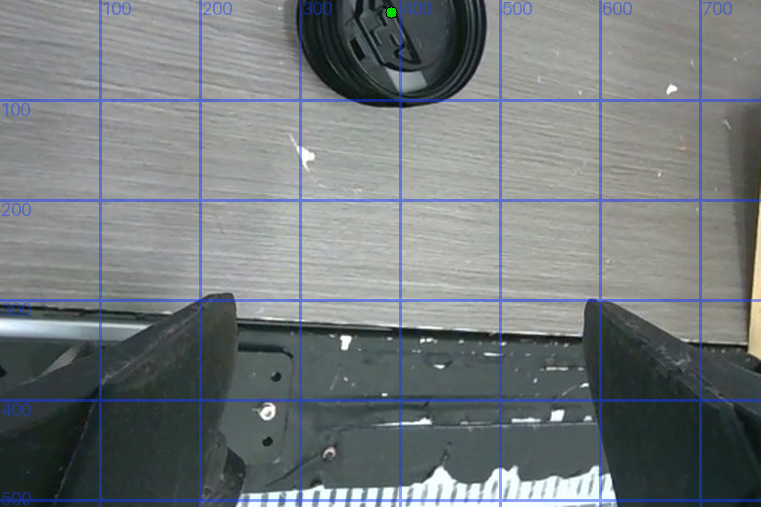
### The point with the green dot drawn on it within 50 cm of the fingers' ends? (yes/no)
Yes

